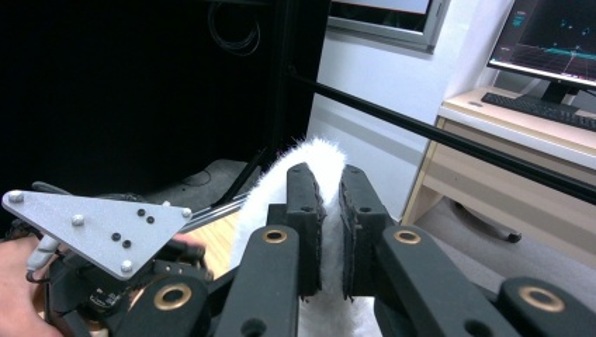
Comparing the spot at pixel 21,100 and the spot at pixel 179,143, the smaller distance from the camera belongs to the spot at pixel 21,100.
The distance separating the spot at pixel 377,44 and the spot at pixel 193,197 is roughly 124 centimetres.
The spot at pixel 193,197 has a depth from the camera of 172 centimetres.
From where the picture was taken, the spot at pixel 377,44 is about 136 centimetres away.
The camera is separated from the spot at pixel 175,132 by 151 centimetres.
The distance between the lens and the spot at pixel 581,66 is 119 centimetres.
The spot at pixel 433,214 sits 178 centimetres from the camera.
